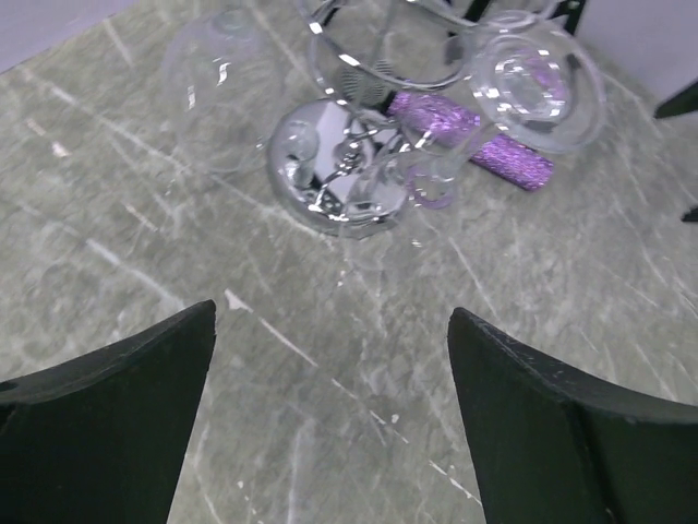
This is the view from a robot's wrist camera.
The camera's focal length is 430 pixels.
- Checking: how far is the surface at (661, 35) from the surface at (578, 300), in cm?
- The distance is about 41.8 cm.
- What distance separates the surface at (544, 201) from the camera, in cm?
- Depth: 47.4 cm.
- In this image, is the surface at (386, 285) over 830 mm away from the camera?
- no
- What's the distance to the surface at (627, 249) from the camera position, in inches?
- 19.0 in or so.
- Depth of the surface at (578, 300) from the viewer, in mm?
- Roughly 438 mm.
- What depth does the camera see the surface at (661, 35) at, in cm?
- Close to 57.4 cm.
